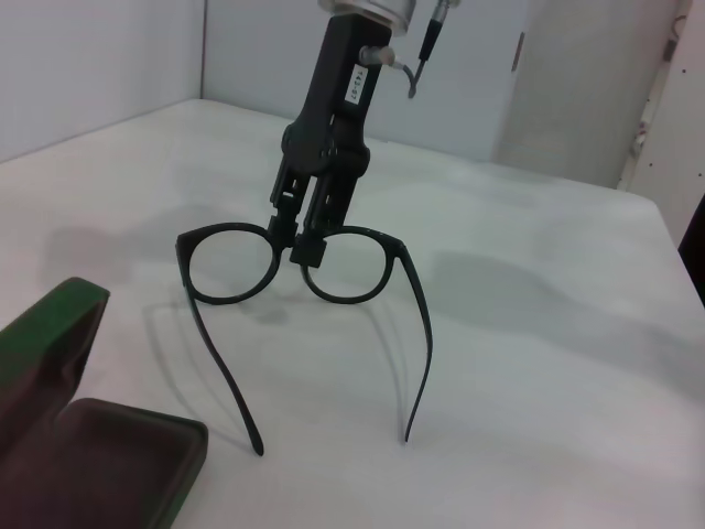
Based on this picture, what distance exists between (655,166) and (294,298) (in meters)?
1.67

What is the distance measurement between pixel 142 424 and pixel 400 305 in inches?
8.31

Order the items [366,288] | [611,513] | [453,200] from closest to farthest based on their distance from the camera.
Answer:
[611,513], [366,288], [453,200]

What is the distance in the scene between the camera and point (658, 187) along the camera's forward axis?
1844 millimetres

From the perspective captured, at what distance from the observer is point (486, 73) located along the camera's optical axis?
0.80 meters

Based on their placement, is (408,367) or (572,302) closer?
(408,367)

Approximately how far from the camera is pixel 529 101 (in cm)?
174.8

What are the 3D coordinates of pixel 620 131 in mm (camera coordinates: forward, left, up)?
(1862, -757, 374)

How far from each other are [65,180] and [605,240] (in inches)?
19.43

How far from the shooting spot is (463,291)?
502 mm

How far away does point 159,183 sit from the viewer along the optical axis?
0.61 metres

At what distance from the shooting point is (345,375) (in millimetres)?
381

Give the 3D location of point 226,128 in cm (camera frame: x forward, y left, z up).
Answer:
(80.3, 14.2, 16.6)

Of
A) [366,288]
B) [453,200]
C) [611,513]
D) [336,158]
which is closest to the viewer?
[611,513]

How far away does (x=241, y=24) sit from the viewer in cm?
84.6

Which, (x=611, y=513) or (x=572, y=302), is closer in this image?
(x=611, y=513)

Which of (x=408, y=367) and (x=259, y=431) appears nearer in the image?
(x=259, y=431)

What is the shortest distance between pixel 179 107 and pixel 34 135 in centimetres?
26.4

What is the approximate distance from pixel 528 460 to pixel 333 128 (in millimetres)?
210

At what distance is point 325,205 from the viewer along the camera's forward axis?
1.349ft

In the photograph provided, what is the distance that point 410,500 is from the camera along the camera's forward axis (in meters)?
0.30

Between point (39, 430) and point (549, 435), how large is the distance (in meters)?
0.25

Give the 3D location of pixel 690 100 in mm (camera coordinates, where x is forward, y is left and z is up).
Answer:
(1746, -888, 430)
